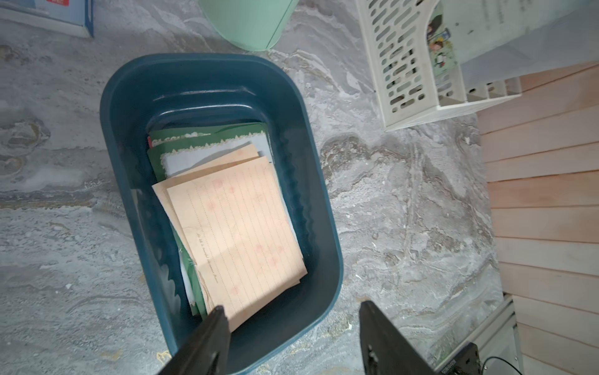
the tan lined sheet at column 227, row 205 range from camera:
22.3 cm.
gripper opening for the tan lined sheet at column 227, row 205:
10.6 cm.
